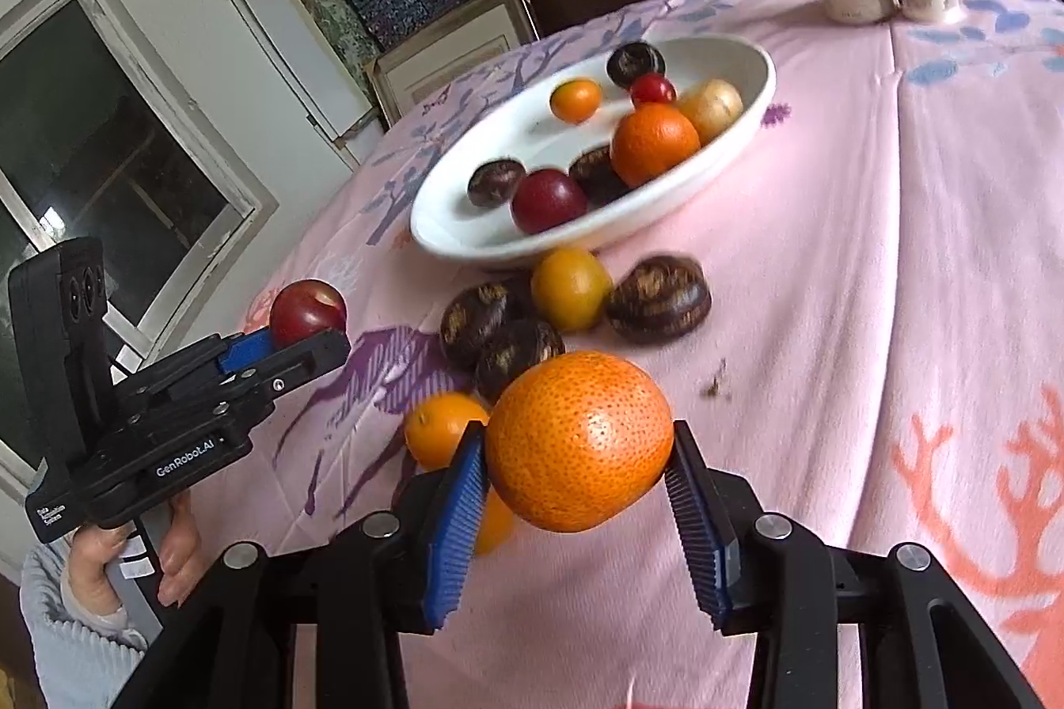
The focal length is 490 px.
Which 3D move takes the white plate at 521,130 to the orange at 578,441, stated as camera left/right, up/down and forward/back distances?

Right 0.050 m, down 0.181 m and back 0.298 m

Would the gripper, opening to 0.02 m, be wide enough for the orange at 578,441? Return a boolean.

False

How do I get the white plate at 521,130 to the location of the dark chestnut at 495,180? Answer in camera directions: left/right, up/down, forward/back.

Left 0.006 m, down 0.068 m and back 0.085 m

